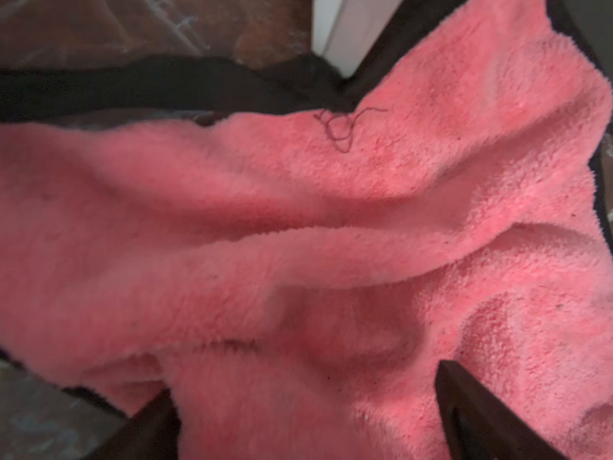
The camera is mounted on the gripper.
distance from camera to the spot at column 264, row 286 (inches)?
3.2 in
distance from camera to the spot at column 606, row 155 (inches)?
5.2 in
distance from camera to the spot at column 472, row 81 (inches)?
3.9 in
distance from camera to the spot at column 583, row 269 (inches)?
4.5 in
